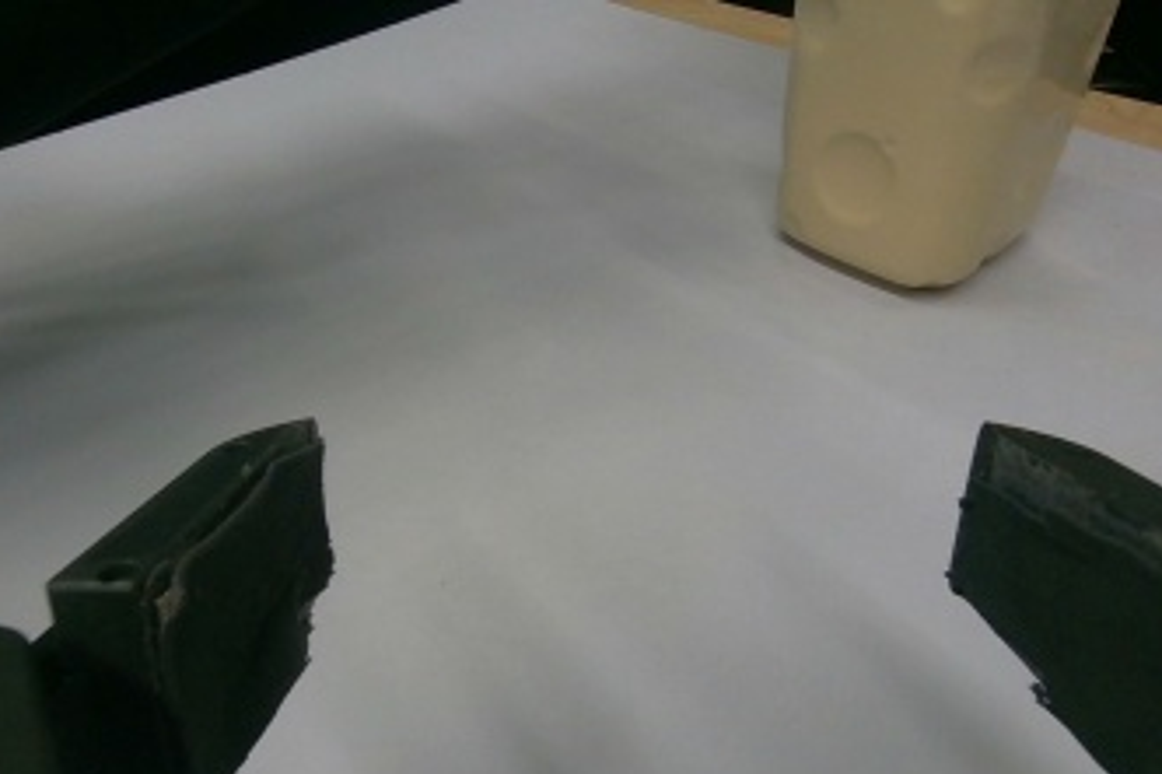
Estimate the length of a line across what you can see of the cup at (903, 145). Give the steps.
Actual size: about 9.8 cm
Edge pixels: (785, 145), (1065, 145)
Size in the image = 1065 - 785 = 280 px
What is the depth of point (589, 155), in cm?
38.9
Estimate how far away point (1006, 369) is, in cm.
25.1
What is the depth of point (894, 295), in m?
0.28
